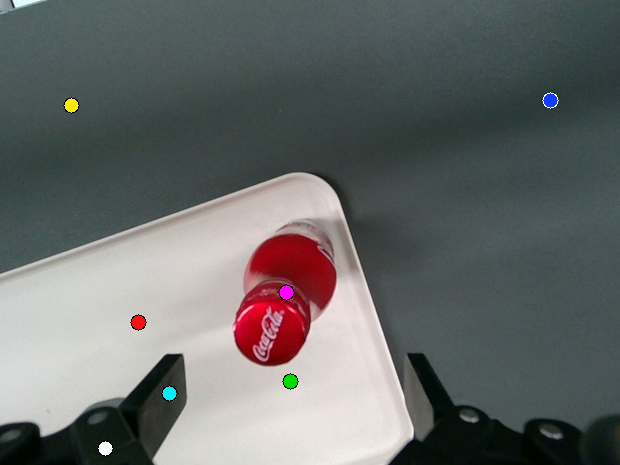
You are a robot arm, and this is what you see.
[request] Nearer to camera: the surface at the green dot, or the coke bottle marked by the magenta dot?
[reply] coke bottle marked by the magenta dot
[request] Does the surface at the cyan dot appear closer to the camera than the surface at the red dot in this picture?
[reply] Yep
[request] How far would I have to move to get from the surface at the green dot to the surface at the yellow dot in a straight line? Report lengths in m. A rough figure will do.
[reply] 0.29
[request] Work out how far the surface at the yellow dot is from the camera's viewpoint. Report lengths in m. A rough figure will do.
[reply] 0.30
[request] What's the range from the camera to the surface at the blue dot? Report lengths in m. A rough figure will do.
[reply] 0.30
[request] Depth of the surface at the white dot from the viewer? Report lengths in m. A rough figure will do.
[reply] 0.08
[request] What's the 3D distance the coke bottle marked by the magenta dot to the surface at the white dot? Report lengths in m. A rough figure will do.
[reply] 0.08
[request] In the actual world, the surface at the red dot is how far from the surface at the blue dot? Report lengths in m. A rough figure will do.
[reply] 0.39
